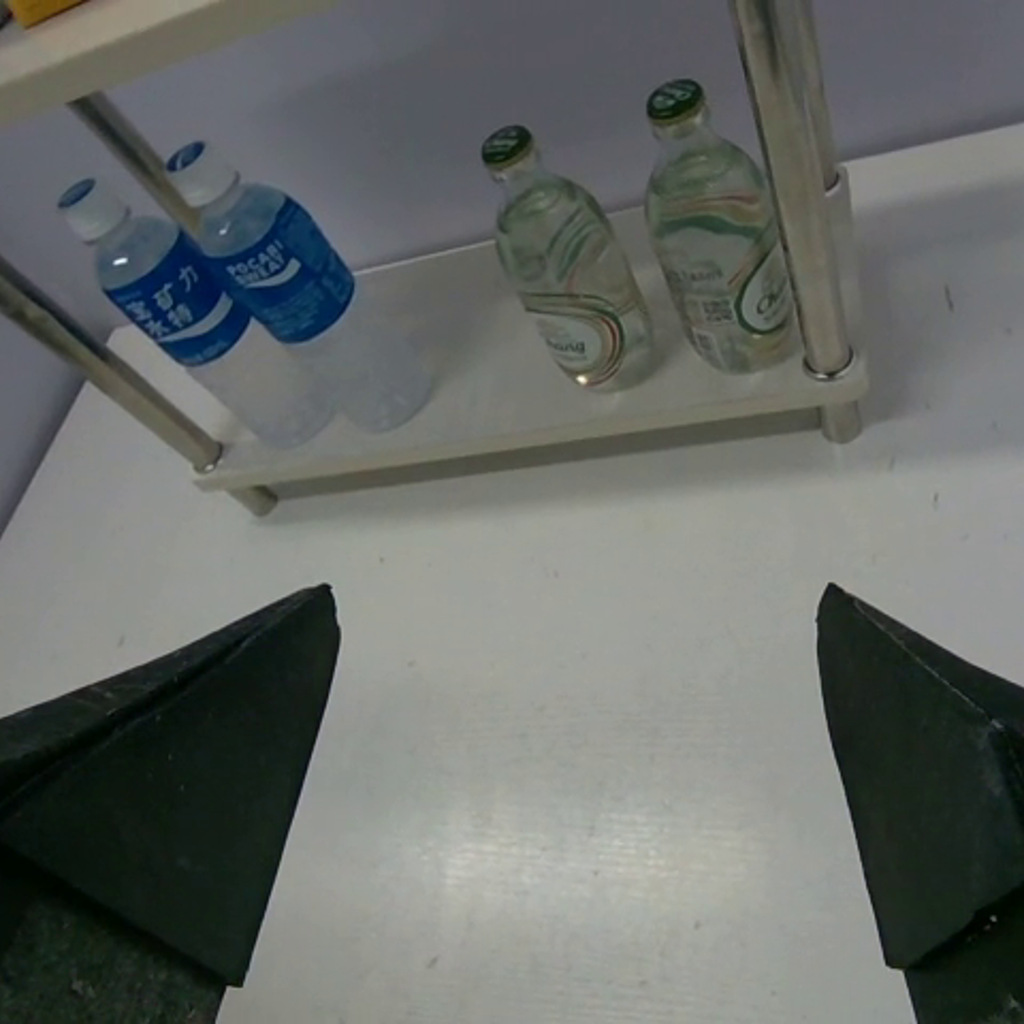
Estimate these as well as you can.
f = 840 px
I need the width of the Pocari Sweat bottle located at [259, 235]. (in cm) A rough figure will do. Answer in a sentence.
Measured across, the Pocari Sweat bottle located at [259, 235] comes to 6cm.

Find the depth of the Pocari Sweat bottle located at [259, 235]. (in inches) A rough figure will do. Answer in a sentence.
From where the picture was taken, the Pocari Sweat bottle located at [259, 235] is about 18in away.

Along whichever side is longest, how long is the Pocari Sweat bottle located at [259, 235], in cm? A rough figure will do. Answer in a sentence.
The length of the Pocari Sweat bottle located at [259, 235] is about 21cm.

